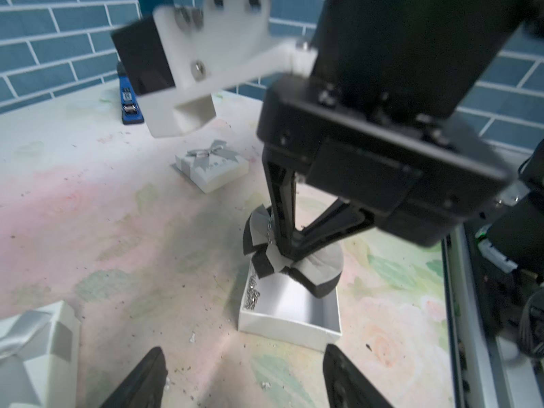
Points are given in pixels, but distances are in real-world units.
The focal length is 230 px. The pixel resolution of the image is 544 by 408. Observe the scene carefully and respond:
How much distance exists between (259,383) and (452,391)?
0.458ft

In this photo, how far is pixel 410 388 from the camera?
168 mm

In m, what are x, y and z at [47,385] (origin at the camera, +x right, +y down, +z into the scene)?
(-0.120, 0.091, 0.102)

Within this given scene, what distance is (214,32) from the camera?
0.10 metres

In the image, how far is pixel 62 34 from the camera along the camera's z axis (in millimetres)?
437

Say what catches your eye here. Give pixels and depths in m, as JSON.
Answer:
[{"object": "white jewelry box", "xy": [288, 330], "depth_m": 0.162}, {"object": "black-and-grey foam insert", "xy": [323, 262], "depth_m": 0.147}, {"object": "grey bow", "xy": [202, 154], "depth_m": 0.290}]

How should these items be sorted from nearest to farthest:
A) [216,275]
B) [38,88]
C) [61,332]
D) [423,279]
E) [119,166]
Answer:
[61,332] < [216,275] < [423,279] < [119,166] < [38,88]

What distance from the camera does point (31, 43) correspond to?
15.49 inches

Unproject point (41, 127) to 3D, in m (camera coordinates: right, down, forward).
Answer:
(-0.372, -0.117, 0.333)

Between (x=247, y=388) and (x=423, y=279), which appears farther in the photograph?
(x=423, y=279)

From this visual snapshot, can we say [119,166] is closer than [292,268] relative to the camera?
No

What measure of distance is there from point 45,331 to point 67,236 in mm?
116

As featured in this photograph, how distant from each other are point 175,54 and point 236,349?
0.568 feet

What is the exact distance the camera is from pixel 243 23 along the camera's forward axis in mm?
97

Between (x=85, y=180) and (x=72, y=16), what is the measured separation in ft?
1.39

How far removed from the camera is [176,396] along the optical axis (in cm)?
13.4

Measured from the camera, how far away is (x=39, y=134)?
31.7 centimetres

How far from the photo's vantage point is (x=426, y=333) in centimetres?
20.2
